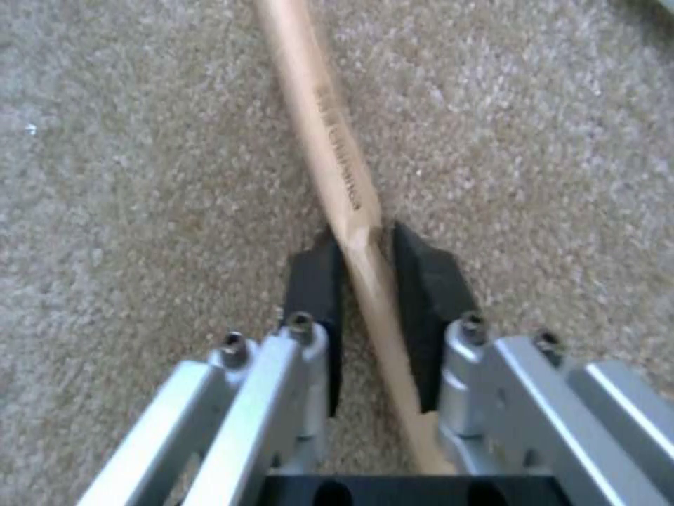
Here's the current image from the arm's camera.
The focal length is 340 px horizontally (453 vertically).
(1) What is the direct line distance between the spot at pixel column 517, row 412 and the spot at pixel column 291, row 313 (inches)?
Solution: 2.1 in.
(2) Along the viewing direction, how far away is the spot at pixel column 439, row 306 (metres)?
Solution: 0.086 m.
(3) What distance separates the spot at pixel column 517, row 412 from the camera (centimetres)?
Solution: 6.5 cm.
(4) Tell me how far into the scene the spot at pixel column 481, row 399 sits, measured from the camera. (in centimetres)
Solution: 7.6 cm.
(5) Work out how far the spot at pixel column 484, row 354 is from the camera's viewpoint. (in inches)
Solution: 2.9 in.
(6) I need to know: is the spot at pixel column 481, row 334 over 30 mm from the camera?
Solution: Yes.
